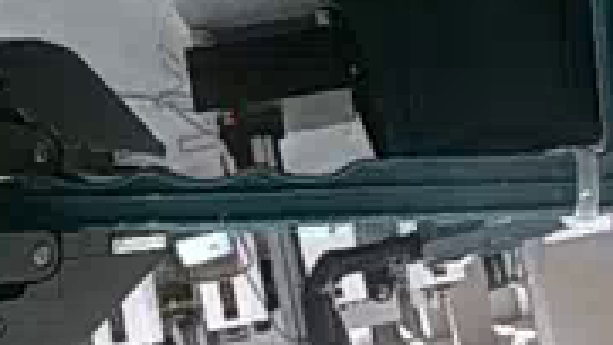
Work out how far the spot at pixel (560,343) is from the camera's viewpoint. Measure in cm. 474.3 centimetres
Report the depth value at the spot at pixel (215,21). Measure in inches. 109.3 inches
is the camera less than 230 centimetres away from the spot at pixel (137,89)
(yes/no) no
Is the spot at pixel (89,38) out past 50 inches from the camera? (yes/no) yes
